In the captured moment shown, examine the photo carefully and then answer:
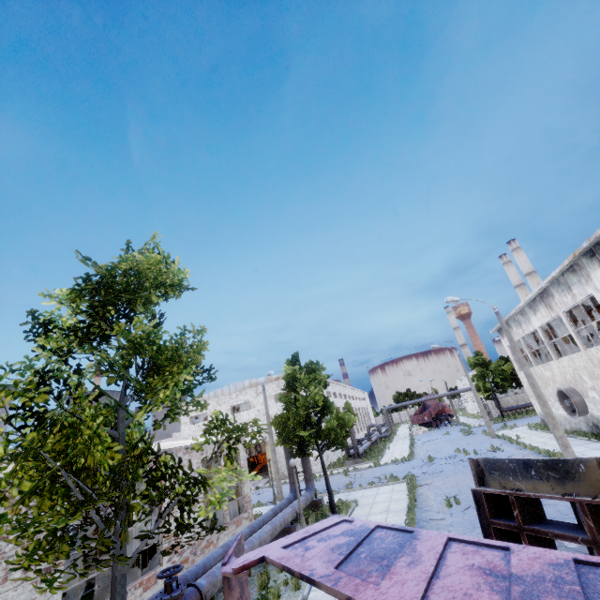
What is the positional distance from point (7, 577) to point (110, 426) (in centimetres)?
404

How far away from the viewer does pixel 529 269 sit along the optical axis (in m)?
63.4

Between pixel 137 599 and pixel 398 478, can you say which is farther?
pixel 398 478

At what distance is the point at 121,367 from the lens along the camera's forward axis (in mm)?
5426

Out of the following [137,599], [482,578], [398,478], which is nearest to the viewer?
[482,578]

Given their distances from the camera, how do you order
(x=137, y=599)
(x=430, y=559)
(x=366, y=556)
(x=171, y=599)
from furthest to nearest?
(x=137, y=599)
(x=171, y=599)
(x=366, y=556)
(x=430, y=559)

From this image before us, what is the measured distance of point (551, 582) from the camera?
7.15 ft

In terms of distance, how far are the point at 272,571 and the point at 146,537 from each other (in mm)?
8896

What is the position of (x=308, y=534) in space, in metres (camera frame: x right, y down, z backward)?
(0.13, 3.39, -4.32)

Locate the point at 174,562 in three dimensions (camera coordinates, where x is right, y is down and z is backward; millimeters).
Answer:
(-4811, 10072, -11531)

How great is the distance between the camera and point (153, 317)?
25.3 feet

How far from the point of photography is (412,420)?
55844mm

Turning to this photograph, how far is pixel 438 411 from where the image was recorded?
5984 centimetres

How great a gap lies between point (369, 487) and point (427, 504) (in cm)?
693

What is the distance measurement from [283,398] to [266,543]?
8.22 m

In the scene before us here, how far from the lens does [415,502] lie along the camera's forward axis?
15500 millimetres

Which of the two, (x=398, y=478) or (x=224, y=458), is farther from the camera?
(x=398, y=478)

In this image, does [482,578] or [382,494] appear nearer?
[482,578]

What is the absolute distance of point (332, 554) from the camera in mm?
3492

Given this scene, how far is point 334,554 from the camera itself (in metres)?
3.48

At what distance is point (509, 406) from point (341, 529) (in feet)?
185

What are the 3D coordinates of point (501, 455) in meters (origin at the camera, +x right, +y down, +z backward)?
(14.64, 11.30, -21.84)

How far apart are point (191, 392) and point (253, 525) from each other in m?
10.0
